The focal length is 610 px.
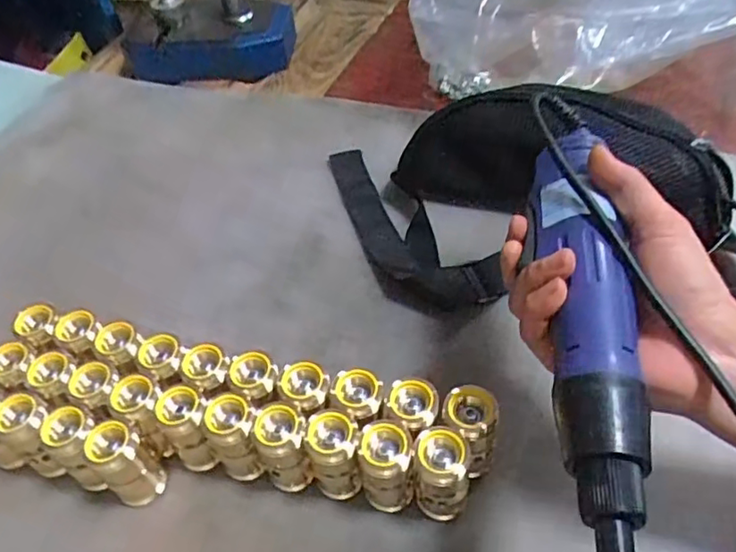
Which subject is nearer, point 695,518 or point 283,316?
point 695,518

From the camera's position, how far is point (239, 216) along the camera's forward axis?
0.549 m

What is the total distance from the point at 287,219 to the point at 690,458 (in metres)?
0.361

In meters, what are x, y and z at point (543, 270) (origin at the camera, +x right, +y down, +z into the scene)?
(0.082, -0.003, 0.286)

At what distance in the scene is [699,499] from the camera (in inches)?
14.48

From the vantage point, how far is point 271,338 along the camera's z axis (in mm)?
470

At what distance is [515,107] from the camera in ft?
1.618

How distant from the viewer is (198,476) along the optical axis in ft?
1.311

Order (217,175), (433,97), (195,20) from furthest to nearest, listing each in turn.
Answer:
(195,20), (433,97), (217,175)

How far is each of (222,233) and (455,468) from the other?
0.973ft

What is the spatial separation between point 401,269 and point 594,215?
0.689ft

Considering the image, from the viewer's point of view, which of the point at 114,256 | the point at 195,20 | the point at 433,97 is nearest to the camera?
the point at 114,256

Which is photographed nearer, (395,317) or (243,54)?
(395,317)

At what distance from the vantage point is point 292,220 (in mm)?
547

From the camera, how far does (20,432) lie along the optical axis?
375 millimetres

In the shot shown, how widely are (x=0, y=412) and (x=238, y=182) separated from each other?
0.282 m

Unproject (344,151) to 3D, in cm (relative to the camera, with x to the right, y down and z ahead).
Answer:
(-2.3, -12.1, 59.2)

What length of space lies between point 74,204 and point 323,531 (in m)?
0.398

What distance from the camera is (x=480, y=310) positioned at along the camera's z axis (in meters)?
0.459

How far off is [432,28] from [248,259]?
0.301 metres

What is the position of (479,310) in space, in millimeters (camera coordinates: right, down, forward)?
(84, 26, 459)

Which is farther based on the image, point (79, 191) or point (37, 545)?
point (79, 191)

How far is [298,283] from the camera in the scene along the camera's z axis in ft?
1.621
